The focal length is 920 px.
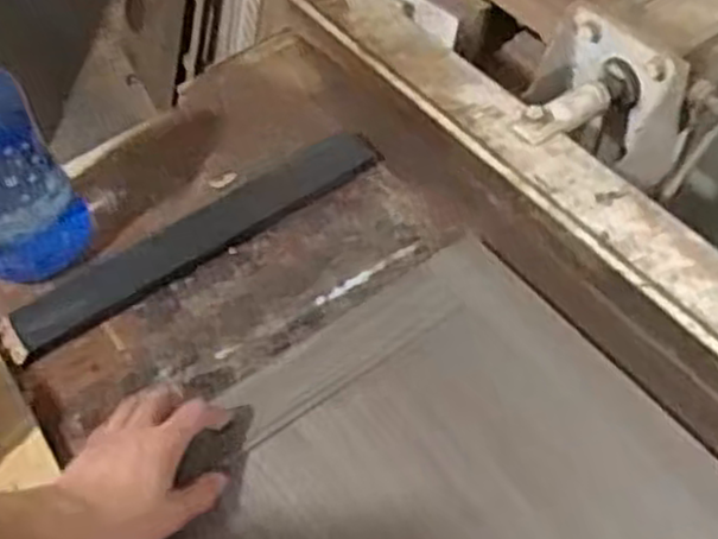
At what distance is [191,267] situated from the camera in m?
0.831

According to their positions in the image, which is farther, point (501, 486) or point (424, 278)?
point (424, 278)

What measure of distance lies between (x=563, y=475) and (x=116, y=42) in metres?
2.087

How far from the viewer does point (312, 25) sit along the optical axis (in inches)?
39.23

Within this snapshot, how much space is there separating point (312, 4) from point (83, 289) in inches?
15.90

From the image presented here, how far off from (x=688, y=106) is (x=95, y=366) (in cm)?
58.2

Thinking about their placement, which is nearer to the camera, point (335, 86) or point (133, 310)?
point (133, 310)

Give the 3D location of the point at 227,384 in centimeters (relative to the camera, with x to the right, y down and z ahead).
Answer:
(-10.8, 9.4, 75.8)

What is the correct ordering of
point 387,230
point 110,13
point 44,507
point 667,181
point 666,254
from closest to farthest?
point 44,507
point 666,254
point 387,230
point 667,181
point 110,13

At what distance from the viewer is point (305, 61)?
3.305ft

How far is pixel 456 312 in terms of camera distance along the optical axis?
2.536ft

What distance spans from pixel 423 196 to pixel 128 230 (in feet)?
0.916

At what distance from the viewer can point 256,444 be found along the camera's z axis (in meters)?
0.701

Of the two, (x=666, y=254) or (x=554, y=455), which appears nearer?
(x=554, y=455)

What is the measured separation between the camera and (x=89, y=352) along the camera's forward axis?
784mm

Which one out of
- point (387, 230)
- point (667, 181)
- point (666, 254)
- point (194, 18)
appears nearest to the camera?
point (666, 254)

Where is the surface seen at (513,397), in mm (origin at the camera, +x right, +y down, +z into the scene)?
(120, 99, 714)

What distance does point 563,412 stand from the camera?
2.293 feet

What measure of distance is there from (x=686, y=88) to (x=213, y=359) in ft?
1.606

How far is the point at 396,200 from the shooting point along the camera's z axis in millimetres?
876

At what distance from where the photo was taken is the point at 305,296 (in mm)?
804

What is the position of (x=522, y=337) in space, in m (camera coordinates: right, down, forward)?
(0.134, 0.056, 0.750)

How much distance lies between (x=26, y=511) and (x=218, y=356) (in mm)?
251
